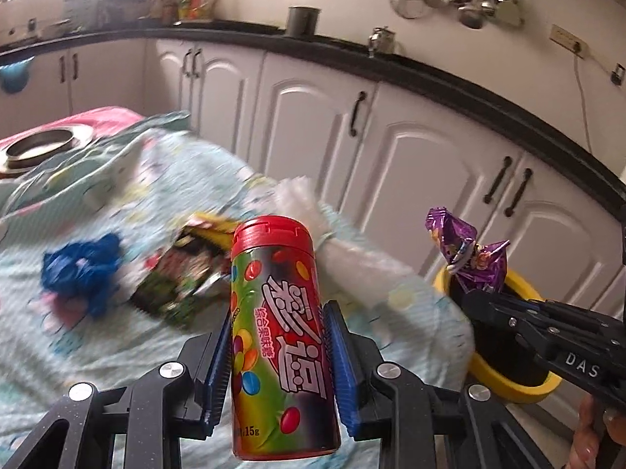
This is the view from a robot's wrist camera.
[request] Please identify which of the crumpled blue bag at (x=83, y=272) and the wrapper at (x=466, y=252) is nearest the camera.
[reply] the wrapper
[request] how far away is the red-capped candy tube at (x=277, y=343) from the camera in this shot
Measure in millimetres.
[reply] about 91 mm
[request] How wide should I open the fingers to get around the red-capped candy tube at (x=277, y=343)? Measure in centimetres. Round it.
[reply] about 3 cm
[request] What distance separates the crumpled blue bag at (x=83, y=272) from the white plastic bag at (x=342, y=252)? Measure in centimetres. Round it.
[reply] about 21 cm
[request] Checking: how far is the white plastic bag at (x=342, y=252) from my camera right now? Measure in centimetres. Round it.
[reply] about 24 cm
